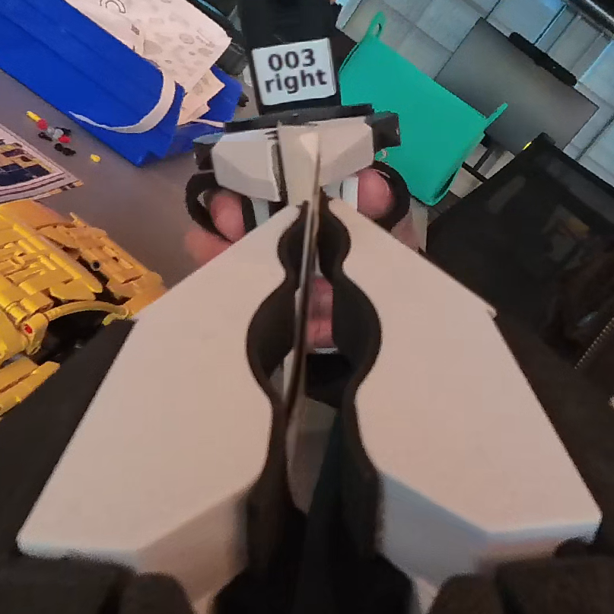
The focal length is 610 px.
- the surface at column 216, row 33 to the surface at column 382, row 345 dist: 75.3 centimeters.
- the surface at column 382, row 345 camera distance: 9.2 centimeters.
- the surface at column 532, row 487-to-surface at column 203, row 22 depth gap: 66.9 centimeters.
